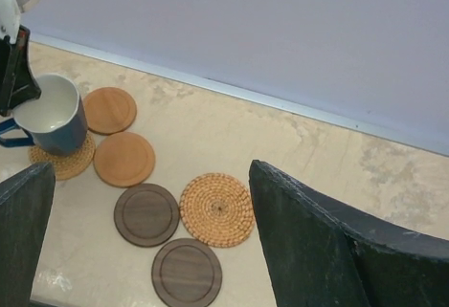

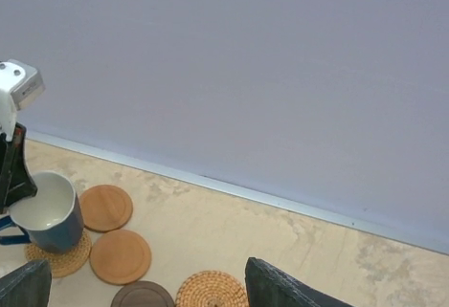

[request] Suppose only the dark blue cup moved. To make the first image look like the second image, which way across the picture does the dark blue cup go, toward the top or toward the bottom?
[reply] toward the bottom
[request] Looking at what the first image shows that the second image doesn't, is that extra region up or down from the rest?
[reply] down
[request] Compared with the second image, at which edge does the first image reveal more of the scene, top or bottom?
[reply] bottom
